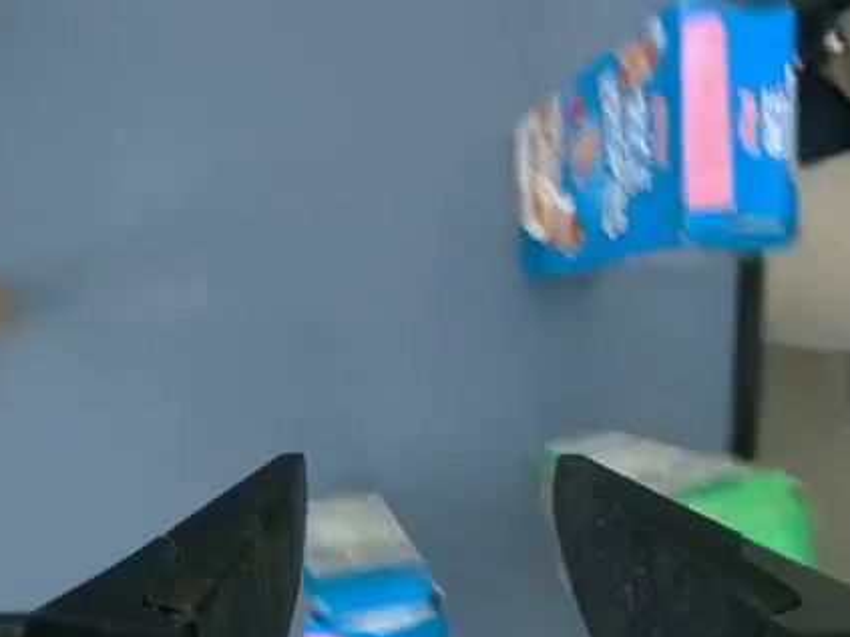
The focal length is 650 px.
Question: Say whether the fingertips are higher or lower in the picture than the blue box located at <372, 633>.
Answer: higher

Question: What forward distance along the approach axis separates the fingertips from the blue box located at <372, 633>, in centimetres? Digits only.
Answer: 4

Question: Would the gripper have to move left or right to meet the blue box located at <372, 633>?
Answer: left

